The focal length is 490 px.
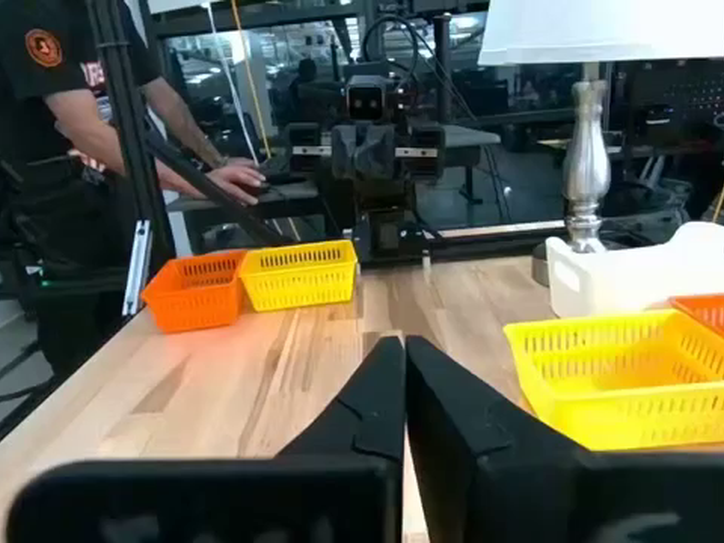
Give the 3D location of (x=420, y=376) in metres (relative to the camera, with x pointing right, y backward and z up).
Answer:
(0.010, -0.084, -0.018)

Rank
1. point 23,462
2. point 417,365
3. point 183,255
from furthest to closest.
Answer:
1. point 183,255
2. point 23,462
3. point 417,365

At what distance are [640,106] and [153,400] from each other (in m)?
2.644

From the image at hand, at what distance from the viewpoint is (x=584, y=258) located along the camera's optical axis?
503mm

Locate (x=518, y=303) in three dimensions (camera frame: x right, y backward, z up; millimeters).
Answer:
(192, -602, -40)

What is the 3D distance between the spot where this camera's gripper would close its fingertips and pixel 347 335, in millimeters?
457

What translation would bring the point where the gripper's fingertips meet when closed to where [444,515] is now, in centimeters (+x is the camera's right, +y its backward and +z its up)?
(0.2, 3.7, -1.7)

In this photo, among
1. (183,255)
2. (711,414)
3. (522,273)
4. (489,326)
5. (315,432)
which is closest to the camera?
(315,432)

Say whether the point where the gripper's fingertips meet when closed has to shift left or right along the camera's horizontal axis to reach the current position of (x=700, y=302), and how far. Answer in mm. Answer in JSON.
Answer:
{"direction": "right", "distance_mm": 269}

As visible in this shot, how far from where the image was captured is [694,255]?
1.812 ft

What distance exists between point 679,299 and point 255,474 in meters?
0.461

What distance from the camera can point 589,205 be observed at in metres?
0.623

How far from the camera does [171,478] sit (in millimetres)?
34

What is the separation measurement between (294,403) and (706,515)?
16.74 inches

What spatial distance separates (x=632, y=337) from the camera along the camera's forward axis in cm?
41.1

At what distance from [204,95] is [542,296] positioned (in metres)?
3.881

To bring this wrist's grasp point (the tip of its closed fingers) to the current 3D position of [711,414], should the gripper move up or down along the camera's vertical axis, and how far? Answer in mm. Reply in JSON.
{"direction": "down", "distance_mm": 76}

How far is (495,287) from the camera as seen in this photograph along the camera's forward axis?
657mm

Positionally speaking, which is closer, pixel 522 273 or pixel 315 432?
pixel 315 432

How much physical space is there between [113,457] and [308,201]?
84.0cm

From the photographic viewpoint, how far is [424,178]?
598 millimetres

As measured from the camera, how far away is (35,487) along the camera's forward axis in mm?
35

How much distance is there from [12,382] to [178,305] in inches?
86.42

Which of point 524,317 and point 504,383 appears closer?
point 504,383

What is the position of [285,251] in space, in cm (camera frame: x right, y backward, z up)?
(-11.3, -72.9, 3.0)

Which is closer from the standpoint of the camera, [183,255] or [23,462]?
[23,462]

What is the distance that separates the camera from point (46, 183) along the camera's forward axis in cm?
86.2
